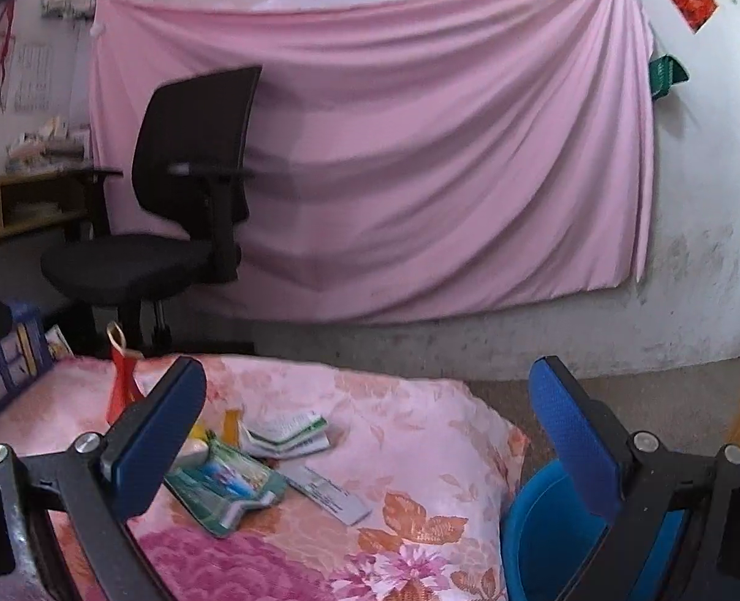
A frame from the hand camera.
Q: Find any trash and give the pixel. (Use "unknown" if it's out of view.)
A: (223,484)
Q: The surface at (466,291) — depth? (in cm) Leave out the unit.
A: 107.4
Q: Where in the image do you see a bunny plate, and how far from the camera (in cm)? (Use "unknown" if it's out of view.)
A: unknown
